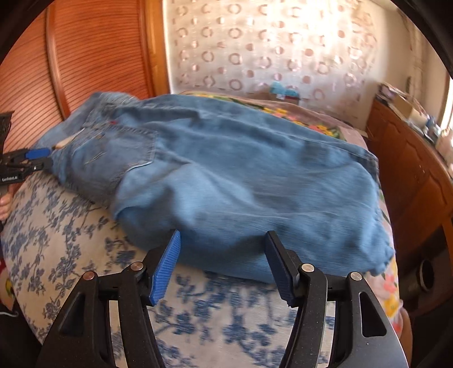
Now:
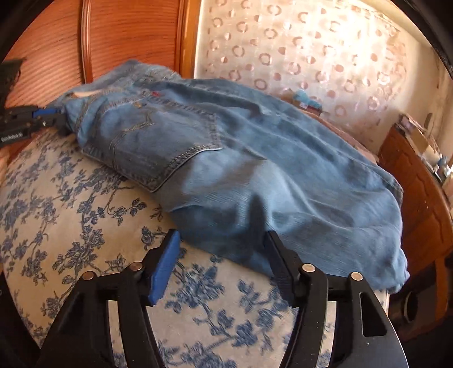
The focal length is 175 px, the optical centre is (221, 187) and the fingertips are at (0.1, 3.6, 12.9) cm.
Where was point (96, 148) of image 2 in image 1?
[72, 183]
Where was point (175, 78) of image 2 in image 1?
[132, 101]
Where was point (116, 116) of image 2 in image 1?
[81, 153]
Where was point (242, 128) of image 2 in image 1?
[179, 138]
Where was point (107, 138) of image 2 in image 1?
[76, 172]
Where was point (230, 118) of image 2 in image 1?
[168, 132]
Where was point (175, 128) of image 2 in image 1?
[119, 153]
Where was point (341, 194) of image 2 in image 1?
[291, 178]
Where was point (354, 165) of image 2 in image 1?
[310, 145]
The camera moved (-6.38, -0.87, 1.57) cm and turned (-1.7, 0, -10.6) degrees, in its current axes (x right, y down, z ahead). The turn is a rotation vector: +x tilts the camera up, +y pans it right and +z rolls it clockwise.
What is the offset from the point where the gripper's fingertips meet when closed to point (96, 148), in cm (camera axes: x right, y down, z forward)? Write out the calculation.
Match in image 1: (72, 183)
Lens distortion: too large to triangulate
Depth by eye ≈ 17.2 cm
Right of the camera ≈ -15.5 cm
Down from the camera ≈ -4.9 cm
Offset = (right, down, depth) - fingertips = (-15.5, -4.9, 17.2) - (0.1, 3.6, 12.9) = (-15.6, -8.5, 4.3) cm
Would the fingertips close on that exact spot? no
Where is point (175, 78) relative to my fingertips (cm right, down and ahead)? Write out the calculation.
Match in image 1: (132, 101)
Lens distortion: too large to triangulate
Depth by eye ≈ 25.1 cm
Right of the camera ≈ -7.9 cm
Down from the camera ≈ -18.8 cm
Offset = (right, down, depth) - fingertips = (-7.9, -18.8, 25.1) - (0.1, 3.6, 12.9) = (-8.0, -22.4, 12.2) cm
Would the fingertips close on that exact spot? no
